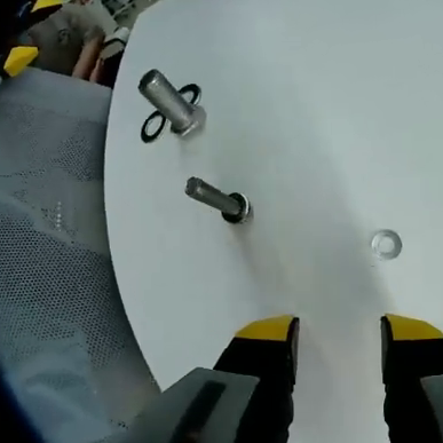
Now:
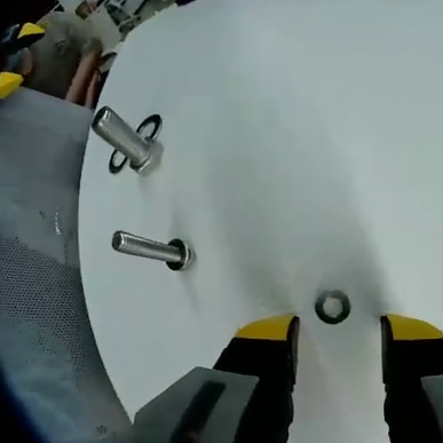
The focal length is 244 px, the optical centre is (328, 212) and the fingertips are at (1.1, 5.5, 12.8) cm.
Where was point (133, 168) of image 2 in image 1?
[175, 133]
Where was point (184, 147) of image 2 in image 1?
[225, 112]
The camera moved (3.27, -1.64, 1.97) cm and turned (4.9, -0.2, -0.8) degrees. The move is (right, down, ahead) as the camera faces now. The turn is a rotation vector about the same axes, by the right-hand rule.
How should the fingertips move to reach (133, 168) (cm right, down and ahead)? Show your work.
Same point in image 1: (175, 133)
Lens distortion: too large to triangulate
Depth by eye ≈ 14.4 cm
Right of the camera ≈ -15.4 cm
Down from the camera ≈ -3.5 cm
From the fingertips = (right, down, depth) - fingertips = (-15.4, -3.5, 14.4) - (1.1, 5.5, 12.8) = (-16.5, -9.0, 1.6) cm
Between the fingers? no
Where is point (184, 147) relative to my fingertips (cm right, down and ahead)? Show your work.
Same point in image 1: (225, 112)
Lens distortion: too large to triangulate
Depth by eye ≈ 15.9 cm
Right of the camera ≈ -11.1 cm
Down from the camera ≈ -5.0 cm
From the fingertips = (right, down, depth) - fingertips = (-11.1, -5.0, 15.9) - (1.1, 5.5, 12.8) = (-12.2, -10.5, 3.1) cm
Between the fingers? no
